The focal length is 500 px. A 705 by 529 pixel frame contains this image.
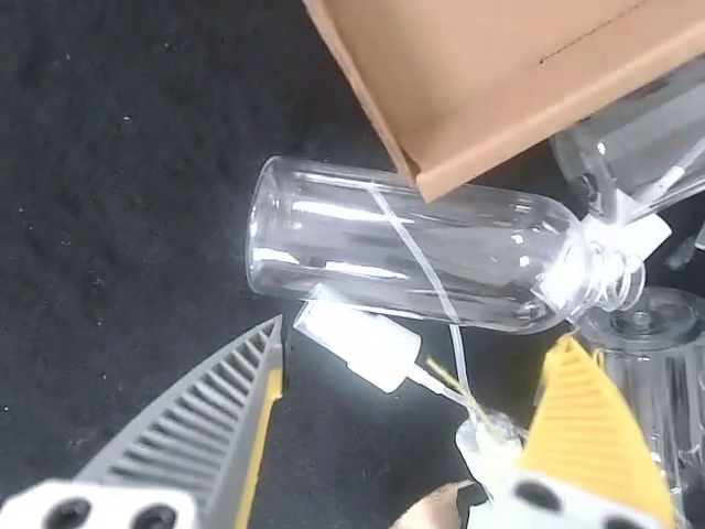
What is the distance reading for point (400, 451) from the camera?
8.06 inches

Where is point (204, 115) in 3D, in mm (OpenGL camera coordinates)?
(-45, 48, -168)

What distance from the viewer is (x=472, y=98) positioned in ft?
0.529

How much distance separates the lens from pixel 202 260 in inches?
7.22

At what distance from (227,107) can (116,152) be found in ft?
0.139

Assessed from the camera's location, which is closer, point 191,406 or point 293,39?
point 191,406

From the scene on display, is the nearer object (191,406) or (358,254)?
(191,406)

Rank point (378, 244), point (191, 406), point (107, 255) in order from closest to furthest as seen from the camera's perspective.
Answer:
point (191, 406)
point (378, 244)
point (107, 255)

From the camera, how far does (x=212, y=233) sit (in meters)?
0.180

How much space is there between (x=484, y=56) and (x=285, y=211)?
0.080m

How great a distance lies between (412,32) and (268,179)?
0.215ft

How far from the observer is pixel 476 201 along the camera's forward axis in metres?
0.147

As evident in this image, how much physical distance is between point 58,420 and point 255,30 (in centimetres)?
17.1

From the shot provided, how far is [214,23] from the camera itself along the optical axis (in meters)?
0.160

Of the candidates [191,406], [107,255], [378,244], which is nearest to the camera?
[191,406]

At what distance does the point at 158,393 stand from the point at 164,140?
0.327 feet

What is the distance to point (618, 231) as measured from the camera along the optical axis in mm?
156

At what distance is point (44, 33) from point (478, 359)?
0.188 meters

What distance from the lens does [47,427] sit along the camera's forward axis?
8.16 inches

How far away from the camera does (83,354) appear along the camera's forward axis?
0.197 metres

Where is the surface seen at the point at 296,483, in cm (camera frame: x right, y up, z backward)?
(-1.8, -9.4, -21.1)

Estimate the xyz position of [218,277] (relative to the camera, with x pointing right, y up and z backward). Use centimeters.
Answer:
(-4.5, -0.7, -18.5)

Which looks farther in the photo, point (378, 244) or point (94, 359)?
point (94, 359)
